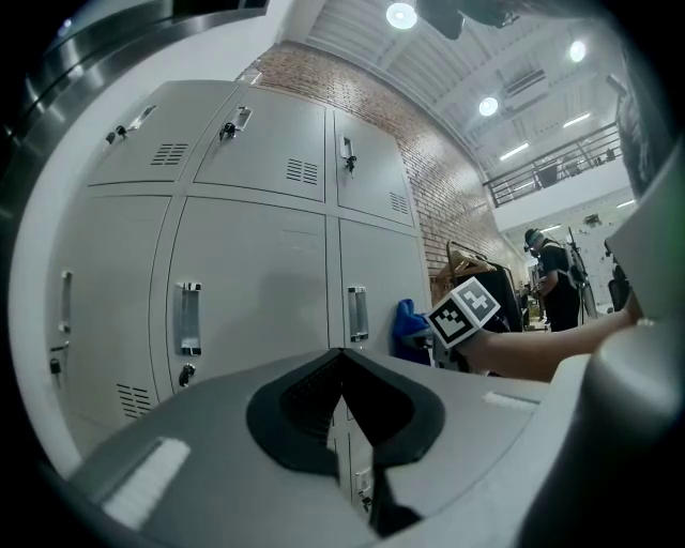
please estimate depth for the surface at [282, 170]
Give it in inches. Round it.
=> 12
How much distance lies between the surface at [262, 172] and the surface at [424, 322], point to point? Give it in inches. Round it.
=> 17
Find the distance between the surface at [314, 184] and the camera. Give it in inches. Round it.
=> 13
